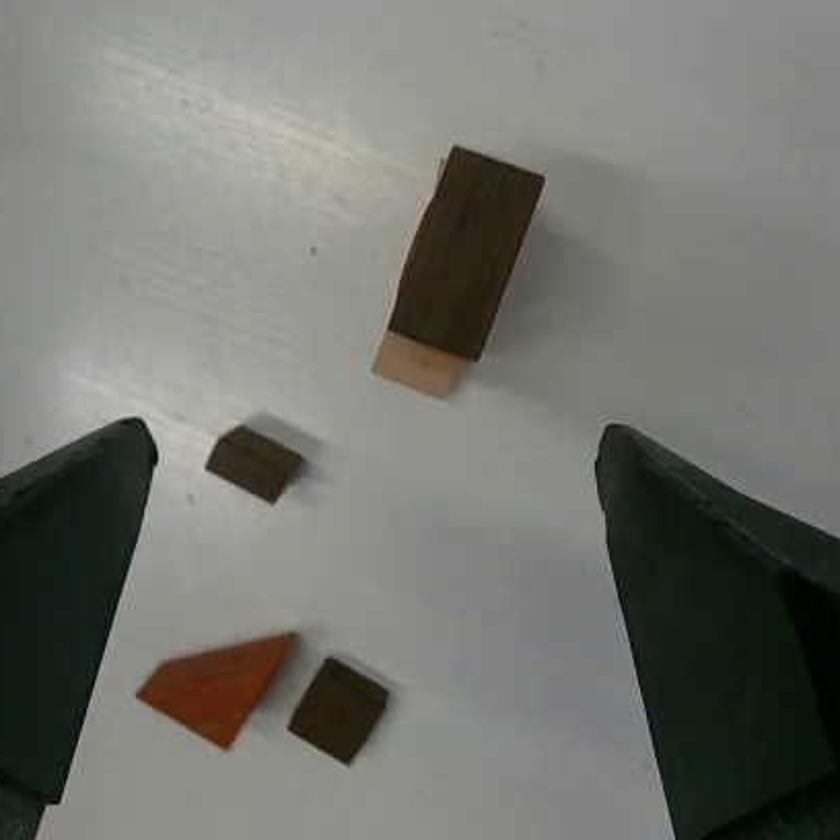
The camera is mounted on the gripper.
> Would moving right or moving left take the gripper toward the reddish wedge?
Left
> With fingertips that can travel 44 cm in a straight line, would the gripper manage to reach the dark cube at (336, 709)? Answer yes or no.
Yes
